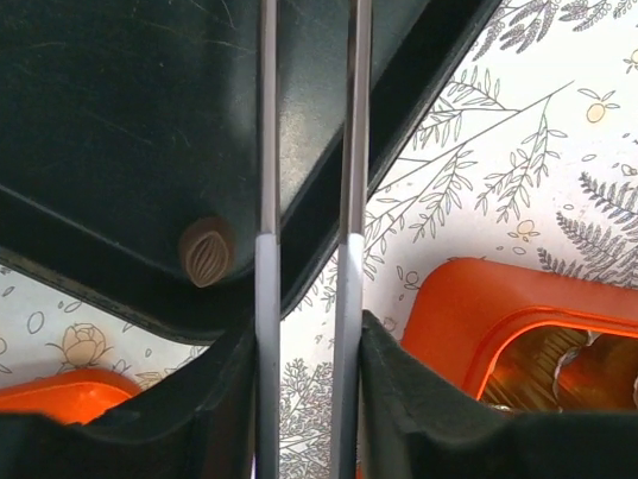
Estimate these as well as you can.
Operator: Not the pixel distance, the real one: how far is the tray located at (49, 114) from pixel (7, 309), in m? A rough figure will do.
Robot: About 0.08 metres.
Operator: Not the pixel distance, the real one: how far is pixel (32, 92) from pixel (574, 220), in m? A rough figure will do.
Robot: About 0.23 metres.
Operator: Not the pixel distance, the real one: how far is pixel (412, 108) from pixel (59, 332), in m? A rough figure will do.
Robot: About 0.16 metres.
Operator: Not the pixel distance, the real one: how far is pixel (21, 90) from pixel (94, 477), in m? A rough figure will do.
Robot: About 0.17 metres.
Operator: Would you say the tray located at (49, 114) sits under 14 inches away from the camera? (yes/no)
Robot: yes
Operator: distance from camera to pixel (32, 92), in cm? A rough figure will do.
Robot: Approximately 17 centimetres.
